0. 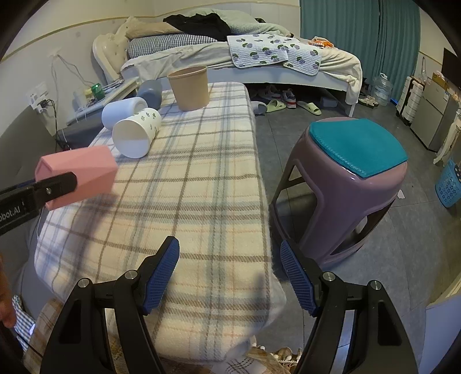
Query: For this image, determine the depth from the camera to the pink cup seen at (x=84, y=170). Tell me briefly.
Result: Approximately 13.7 centimetres.
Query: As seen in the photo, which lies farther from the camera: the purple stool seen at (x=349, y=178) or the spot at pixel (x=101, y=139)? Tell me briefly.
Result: I think the spot at pixel (x=101, y=139).
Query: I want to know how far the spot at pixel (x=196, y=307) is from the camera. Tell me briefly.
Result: That's 13.1 centimetres.
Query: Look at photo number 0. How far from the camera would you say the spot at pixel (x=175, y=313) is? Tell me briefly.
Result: It's roughly 12.5 centimetres from the lens.
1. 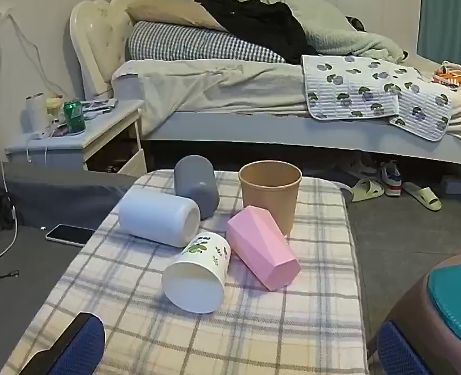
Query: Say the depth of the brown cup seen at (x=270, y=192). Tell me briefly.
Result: About 43.7 centimetres from the camera.
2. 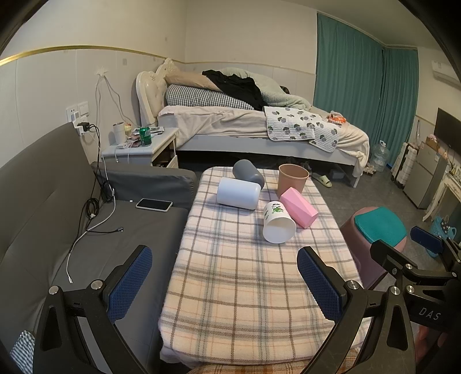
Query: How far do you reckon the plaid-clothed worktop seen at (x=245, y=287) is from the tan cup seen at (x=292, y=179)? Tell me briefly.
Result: roughly 29.9 centimetres
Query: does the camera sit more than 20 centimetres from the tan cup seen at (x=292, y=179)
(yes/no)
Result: Yes.
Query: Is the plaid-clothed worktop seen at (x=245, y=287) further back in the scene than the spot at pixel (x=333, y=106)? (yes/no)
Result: No.
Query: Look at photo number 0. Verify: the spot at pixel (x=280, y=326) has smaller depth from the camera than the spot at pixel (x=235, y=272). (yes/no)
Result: No.
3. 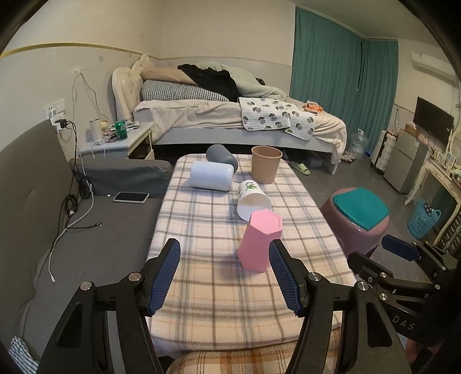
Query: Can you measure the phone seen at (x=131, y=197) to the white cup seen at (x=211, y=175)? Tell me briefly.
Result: ~48.7 centimetres
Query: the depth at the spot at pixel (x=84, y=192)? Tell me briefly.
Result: Somewhere near 68.4 centimetres.
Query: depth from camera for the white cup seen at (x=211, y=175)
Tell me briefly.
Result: It's about 43.3 centimetres away.
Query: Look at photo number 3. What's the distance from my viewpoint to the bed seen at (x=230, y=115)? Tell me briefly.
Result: The camera is 132.0 centimetres from the bed seen at (x=230, y=115).
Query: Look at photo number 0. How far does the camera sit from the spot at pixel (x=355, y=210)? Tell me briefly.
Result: Roughly 30.1 centimetres.
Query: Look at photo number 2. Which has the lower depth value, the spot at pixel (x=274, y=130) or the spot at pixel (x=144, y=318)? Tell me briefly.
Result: Should be the spot at pixel (x=144, y=318).
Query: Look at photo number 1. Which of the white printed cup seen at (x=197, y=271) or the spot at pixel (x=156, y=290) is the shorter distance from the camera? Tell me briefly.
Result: It's the white printed cup seen at (x=197, y=271).
